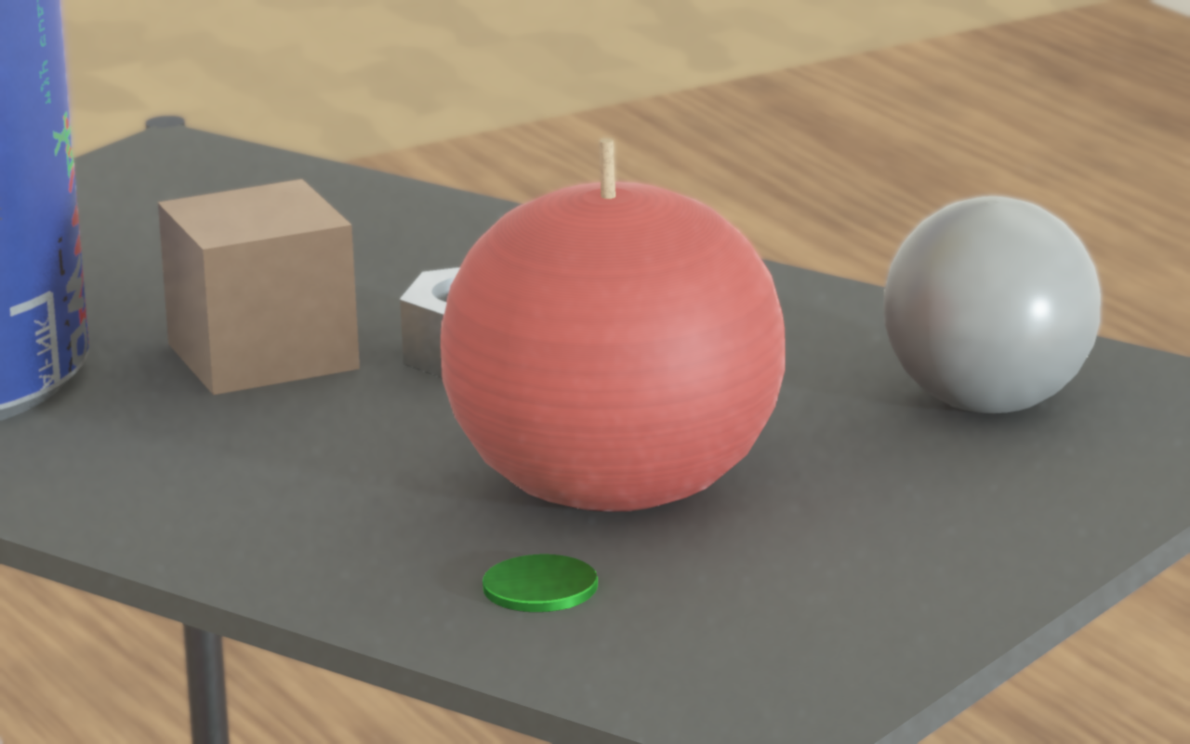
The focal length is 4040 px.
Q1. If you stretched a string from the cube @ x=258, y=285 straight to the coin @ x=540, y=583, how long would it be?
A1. 0.112 m

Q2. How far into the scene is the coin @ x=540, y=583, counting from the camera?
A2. 0.677 m

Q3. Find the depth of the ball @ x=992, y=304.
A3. 0.721 m

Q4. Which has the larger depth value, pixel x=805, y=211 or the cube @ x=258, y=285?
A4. pixel x=805, y=211

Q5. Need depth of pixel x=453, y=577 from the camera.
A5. 0.685 m

